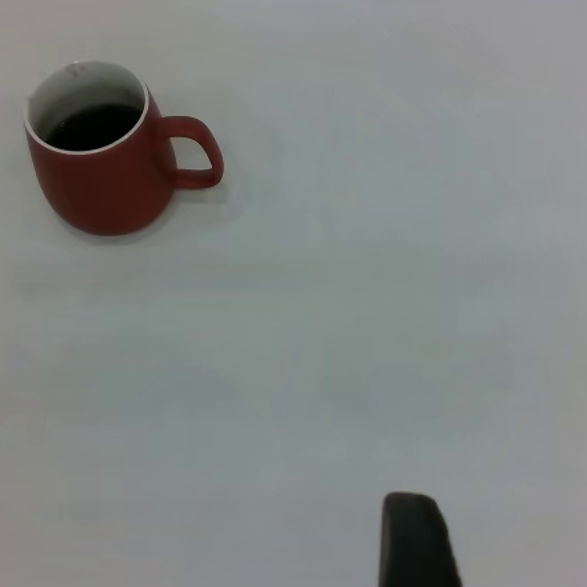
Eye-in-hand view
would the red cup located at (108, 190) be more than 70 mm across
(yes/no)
Yes
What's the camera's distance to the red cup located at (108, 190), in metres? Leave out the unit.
0.543
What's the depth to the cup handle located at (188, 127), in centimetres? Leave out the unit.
56.7
